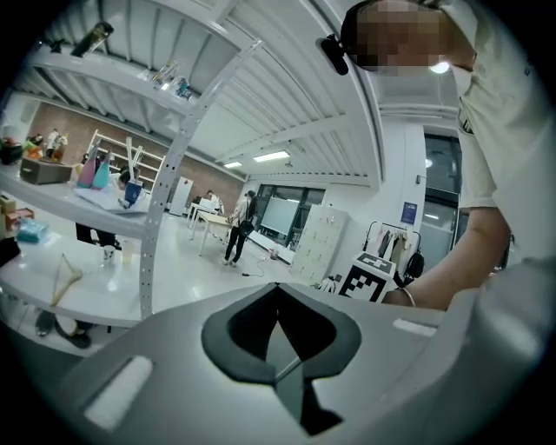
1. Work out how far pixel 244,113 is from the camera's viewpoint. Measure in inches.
Approximately 81.4 inches.
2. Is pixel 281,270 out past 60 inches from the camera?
yes
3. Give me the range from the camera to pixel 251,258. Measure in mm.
3357 millimeters.
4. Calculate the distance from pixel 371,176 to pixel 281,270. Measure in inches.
Roughly 117.2 inches.
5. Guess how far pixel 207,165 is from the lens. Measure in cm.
The depth is 458.8 centimeters.
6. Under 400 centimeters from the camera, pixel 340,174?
yes
